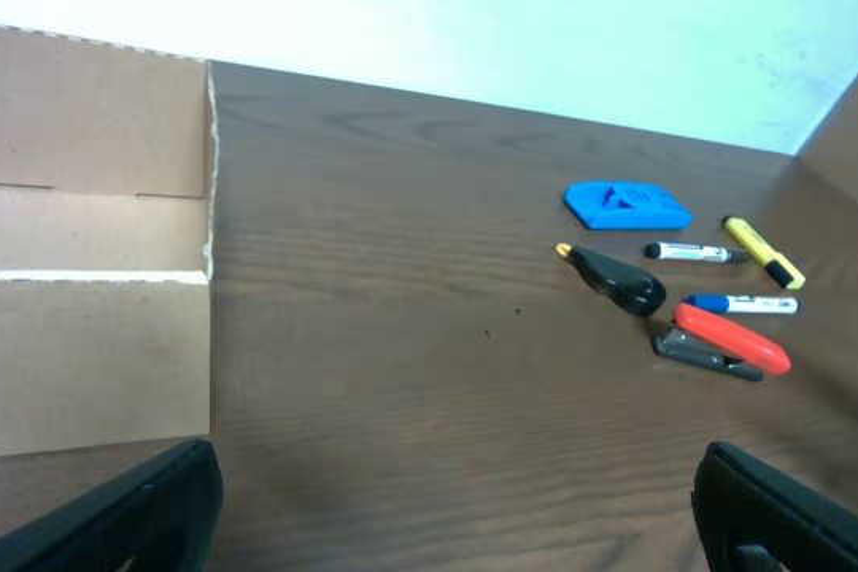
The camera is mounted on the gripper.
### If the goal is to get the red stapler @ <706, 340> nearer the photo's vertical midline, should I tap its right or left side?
right

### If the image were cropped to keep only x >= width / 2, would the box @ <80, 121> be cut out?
yes

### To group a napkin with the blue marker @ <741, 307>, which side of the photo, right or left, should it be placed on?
right

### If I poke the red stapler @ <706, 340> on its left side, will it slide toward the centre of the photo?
no

